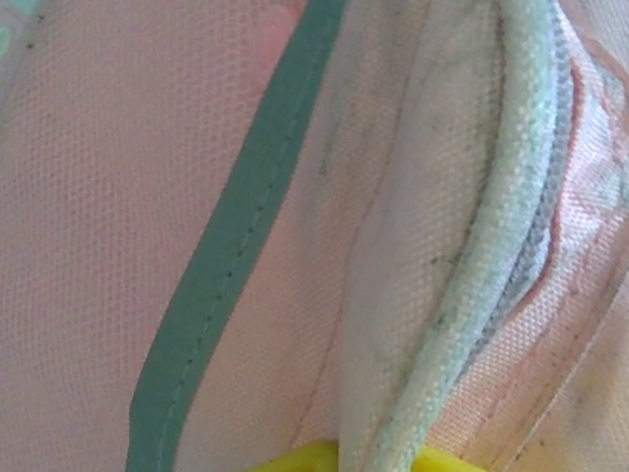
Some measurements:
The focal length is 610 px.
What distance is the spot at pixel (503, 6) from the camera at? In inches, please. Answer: 3.0 in
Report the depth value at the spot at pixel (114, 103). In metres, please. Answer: 0.122 m
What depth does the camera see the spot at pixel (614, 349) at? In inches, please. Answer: 3.8 in
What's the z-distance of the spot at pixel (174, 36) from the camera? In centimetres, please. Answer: 11.6 cm
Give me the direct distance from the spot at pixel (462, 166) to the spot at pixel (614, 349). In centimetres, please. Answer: 4.7 cm
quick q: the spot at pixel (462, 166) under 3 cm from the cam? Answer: nope
